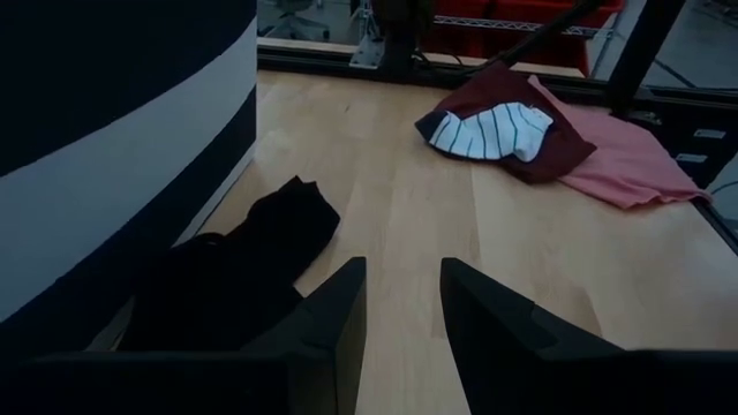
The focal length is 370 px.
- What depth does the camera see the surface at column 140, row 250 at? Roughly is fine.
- 9 inches
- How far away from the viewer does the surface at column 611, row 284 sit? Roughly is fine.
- 12 inches
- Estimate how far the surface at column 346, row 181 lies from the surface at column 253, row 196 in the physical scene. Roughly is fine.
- 4 inches
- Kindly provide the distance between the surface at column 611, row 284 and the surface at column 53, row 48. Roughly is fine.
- 15 inches
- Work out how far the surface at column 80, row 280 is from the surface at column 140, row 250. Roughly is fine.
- 2 inches
